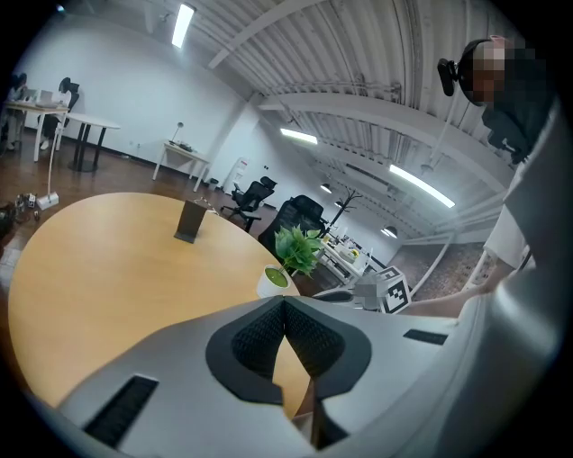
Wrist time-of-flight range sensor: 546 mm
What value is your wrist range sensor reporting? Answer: 546 mm
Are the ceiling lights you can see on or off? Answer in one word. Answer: On
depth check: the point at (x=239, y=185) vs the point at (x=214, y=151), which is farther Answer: the point at (x=239, y=185)
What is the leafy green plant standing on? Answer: The round wooden-topped table
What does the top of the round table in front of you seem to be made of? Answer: It seems to be made of light-coloured wood or a wood-look laminate.
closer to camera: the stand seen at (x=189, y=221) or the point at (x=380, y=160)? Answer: the stand seen at (x=189, y=221)
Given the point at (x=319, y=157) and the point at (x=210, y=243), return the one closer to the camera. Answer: the point at (x=210, y=243)
